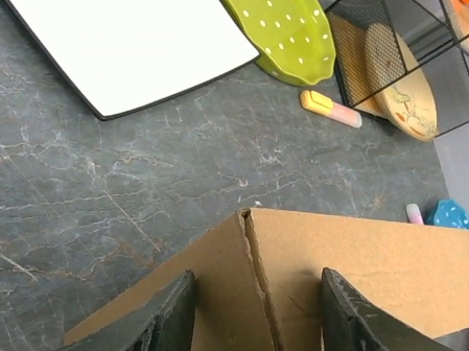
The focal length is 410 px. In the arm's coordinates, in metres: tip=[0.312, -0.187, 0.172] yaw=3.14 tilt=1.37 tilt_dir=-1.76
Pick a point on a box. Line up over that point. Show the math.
Box: pixel (257, 264)
Spot straight below the gripper: (256, 280)
Error right in the picture: about -0.012 m
Error up in the picture: about 0.000 m
Picture right, in the arm's axes = (cos(yaw), sin(yaw)) = (cos(3.14), sin(3.14)) = (-1.000, 0.002)
Picture up, in the arm's axes = (-sin(yaw), cos(yaw)) = (-0.002, -1.000)
Move = error right * picture right + error up * picture up = -0.012 * (-1.000, 0.002) + 0.000 * (-0.002, -1.000) = (0.012, 0.000) m
Target = tip + move = (0.312, -0.187) + (0.012, 0.000) = (0.324, -0.187) m
Length of the move = sqrt(0.012^2 + 0.000^2) = 0.012 m
Lined up already (within 0.02 m)? 0.012 < 0.02, so yes
